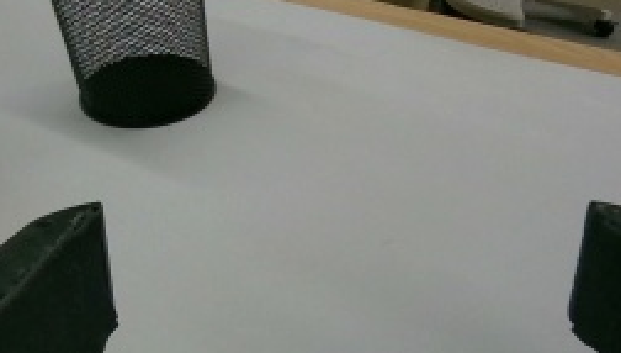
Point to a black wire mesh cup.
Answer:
(126, 13)

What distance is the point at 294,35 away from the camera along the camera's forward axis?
408mm

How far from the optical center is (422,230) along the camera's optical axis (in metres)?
0.240

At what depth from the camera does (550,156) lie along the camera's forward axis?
28.7cm

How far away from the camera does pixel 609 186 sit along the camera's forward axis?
0.267 m

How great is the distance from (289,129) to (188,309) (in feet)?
0.437

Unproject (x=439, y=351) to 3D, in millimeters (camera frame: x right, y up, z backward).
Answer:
(46, -62, -190)

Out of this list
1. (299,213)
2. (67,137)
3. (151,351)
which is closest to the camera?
(151,351)

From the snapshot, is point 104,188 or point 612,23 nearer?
point 104,188

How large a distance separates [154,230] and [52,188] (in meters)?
0.063

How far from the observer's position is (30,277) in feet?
0.228

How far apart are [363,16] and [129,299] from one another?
35.9 centimetres

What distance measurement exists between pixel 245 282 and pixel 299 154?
0.092 metres

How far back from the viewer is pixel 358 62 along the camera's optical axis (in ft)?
1.222

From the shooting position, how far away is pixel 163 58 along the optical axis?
0.936ft

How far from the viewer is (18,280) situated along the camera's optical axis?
69mm

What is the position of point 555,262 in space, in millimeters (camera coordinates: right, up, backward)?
(102, -36, -225)

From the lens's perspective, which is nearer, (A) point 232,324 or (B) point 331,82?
(A) point 232,324
